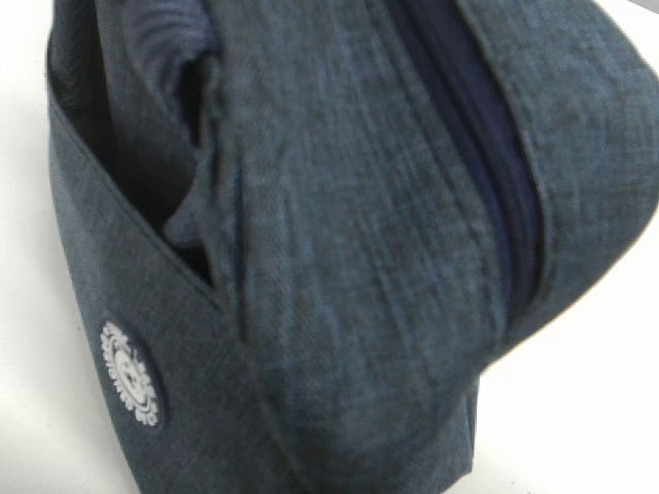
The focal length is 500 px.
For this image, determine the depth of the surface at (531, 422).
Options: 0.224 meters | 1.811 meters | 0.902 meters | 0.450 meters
0.224 meters
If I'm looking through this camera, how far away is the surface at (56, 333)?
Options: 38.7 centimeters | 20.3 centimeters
20.3 centimeters
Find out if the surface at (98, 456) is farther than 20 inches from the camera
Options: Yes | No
No
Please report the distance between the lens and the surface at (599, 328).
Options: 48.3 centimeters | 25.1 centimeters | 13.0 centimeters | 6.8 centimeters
25.1 centimeters
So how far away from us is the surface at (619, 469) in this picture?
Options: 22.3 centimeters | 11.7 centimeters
22.3 centimeters
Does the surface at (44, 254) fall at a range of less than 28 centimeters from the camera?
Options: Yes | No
Yes
